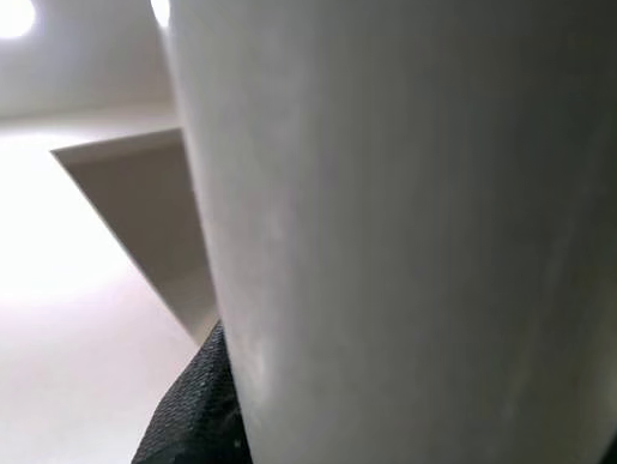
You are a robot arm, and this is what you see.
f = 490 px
Point (171, 391) and point (443, 237): which is further from the camera?
Point (171, 391).
Camera-to-point (515, 283) range?
4.7 cm.
From this vantage point, how far off is point (491, 124)?
4.1 cm.
How far back from the lens is point (241, 437)?
6.3 cm.
distance camera point (322, 282)
5.1 cm.
How far are point (475, 112) and point (443, 237) from each other?
1.2 cm.
Tell me the distance from the viewpoint to point (475, 112).
4.1 cm.
